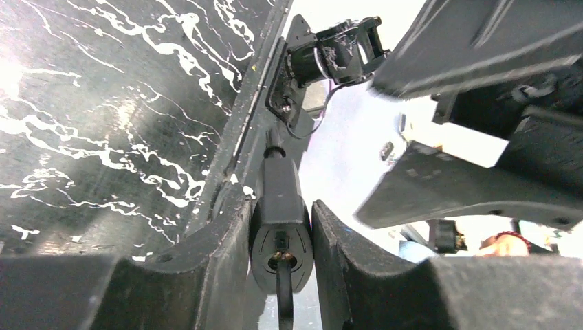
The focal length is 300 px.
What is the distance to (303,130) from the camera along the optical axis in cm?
50.7

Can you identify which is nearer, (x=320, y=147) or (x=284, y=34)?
(x=284, y=34)

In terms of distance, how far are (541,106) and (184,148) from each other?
306 mm

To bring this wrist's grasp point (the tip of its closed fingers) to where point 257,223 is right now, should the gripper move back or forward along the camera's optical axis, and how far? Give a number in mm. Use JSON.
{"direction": "back", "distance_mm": 26}

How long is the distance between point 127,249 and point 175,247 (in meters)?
0.231

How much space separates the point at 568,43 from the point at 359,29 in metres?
0.327

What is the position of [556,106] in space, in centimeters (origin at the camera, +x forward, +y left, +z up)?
(15.2, -14.0, 3.2)

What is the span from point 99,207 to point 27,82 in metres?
0.114

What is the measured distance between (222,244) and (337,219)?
0.147 feet

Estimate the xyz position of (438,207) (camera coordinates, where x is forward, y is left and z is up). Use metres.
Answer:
(0.163, -0.084, -0.022)

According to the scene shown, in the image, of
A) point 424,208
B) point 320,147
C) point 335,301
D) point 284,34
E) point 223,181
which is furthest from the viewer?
point 320,147

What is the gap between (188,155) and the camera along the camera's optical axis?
335 mm

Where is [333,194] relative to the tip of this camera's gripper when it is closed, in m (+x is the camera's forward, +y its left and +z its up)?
(0.420, -0.093, -0.033)

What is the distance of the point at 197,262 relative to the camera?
0.071 m

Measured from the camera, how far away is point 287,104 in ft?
1.557

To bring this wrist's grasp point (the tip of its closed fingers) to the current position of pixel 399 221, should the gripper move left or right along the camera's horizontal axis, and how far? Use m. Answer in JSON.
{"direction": "right", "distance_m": 0.065}

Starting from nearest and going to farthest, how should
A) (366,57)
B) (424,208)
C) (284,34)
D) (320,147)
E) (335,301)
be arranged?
1. (335,301)
2. (424,208)
3. (366,57)
4. (284,34)
5. (320,147)

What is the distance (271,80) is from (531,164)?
35.3 cm

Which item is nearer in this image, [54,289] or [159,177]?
[54,289]

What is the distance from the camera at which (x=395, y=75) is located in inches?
3.83

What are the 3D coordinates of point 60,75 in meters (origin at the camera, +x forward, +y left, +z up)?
(0.247, 0.190, 0.077)

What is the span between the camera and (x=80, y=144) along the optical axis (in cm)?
25.4

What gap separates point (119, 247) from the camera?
0.272 m

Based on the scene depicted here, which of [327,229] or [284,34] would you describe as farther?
[284,34]

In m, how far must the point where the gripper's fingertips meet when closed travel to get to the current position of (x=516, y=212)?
0.135

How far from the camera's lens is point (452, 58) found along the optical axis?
97mm

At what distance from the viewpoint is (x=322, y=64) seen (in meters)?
0.441
